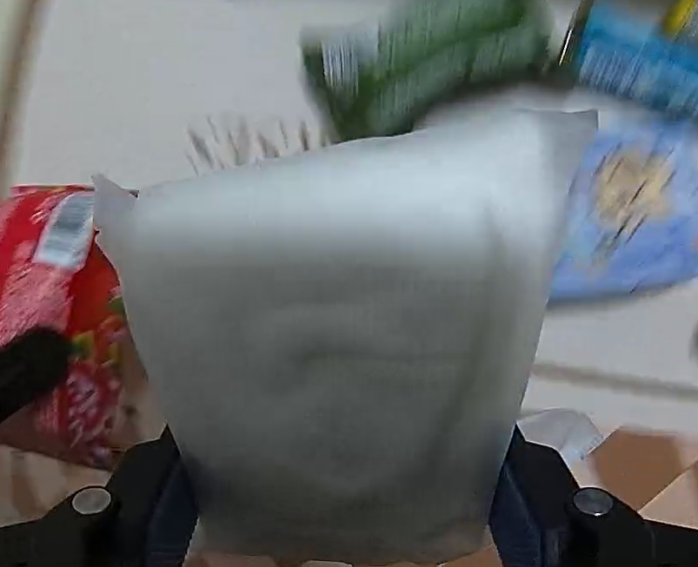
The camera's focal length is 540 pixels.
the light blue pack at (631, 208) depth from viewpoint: 24.0 centimeters
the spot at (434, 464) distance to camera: 9.3 centimeters
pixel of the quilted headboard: not in the image
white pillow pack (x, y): (344, 328)
